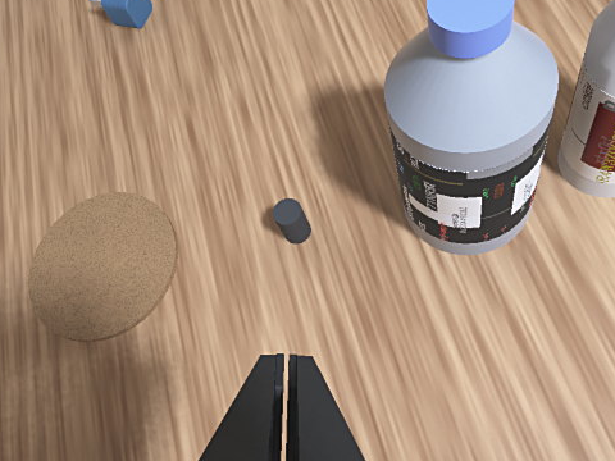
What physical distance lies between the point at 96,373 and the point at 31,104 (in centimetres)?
22.2

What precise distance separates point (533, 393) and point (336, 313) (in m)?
0.107

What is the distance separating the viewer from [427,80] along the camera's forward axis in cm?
24.1

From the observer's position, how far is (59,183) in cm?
41.9

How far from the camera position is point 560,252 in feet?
1.059

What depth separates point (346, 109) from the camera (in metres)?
0.393

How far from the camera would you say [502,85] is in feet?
0.766

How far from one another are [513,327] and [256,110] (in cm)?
21.1

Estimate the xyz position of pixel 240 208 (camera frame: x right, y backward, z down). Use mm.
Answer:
(-41, -379, -14)

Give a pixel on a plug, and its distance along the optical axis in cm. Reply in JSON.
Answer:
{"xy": [124, 4], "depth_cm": 44.5}

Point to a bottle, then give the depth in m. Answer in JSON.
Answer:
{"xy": [470, 115], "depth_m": 0.238}

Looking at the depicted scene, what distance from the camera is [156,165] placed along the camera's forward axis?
16.04 inches

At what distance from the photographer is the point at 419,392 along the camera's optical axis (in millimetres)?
307

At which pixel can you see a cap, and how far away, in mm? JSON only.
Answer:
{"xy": [292, 220], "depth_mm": 337}

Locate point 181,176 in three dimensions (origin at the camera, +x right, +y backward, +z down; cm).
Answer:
(-8.1, -39.9, -3.5)

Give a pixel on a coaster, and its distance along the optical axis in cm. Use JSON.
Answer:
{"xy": [103, 266], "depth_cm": 37.7}

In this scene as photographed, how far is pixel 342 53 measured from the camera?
1.358 ft
